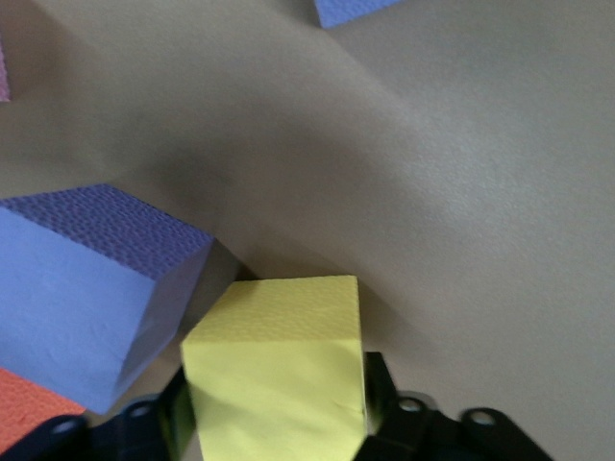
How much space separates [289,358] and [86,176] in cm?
13.3

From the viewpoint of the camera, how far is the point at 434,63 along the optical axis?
150 millimetres

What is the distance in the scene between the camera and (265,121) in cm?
16.2

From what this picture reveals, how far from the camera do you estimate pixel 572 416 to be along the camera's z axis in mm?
178

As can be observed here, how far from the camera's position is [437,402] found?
0.18 meters

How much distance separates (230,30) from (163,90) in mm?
39

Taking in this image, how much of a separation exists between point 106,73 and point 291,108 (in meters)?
0.09

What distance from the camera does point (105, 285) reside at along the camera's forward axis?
122mm

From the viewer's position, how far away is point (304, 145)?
0.16 meters

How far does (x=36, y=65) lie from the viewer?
0.545 ft

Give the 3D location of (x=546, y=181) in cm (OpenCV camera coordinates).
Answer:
(10.0, -2.1, 15.5)

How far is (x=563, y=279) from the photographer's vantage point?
0.538 ft

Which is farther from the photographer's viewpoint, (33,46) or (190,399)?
(33,46)

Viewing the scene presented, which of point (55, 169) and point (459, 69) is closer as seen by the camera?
point (459, 69)

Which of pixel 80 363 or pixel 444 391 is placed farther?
pixel 444 391

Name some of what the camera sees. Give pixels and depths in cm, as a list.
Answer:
- yellow block [280,369]: 12.2 cm
- purple block [91,289]: 12.3 cm

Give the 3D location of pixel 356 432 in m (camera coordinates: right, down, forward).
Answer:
(0.016, 0.067, 0.124)

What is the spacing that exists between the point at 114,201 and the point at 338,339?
115 mm
